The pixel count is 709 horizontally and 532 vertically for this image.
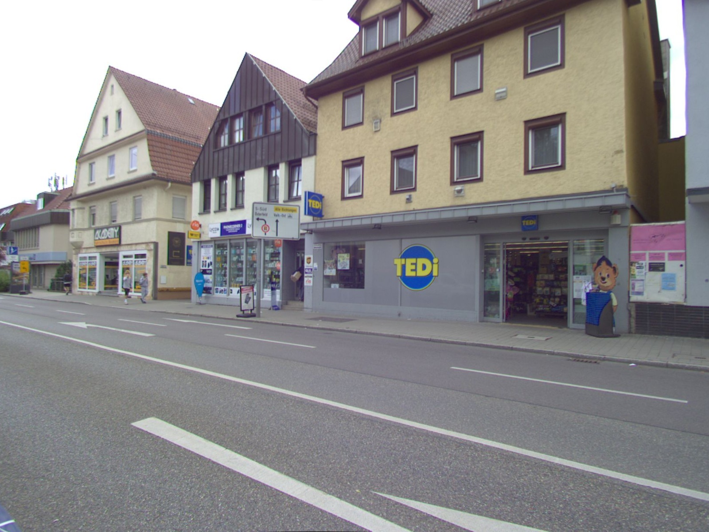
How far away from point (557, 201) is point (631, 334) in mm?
3529

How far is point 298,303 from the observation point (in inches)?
732

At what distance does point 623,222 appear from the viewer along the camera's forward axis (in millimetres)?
11396

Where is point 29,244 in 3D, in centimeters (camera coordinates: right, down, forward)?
(-3810, -247, 4897)

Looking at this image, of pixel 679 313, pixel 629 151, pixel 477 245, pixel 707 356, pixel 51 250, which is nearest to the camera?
pixel 707 356

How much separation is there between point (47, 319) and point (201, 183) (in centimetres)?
1065

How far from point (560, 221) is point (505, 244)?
5.67ft

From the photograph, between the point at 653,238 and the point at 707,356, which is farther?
the point at 653,238

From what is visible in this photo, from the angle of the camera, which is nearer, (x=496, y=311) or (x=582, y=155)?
(x=582, y=155)

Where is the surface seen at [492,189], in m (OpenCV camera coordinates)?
(4.06, -2.22, 13.50)

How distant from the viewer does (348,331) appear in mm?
12277

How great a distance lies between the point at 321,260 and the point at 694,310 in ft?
37.2

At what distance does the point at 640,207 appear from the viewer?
1256cm

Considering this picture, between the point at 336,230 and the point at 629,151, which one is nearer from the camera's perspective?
the point at 629,151

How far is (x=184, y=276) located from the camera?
26.8 m

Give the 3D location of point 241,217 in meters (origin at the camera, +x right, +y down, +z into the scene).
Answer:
(-5.35, -2.23, 20.47)

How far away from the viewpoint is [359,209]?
648 inches

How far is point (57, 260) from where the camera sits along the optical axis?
44.0m

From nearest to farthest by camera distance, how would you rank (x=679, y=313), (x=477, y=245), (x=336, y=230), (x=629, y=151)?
(x=679, y=313)
(x=629, y=151)
(x=477, y=245)
(x=336, y=230)

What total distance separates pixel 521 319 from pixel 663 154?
33.7ft

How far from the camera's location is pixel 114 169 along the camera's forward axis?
2873cm

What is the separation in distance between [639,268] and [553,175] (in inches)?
123

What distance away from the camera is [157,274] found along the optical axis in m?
25.2
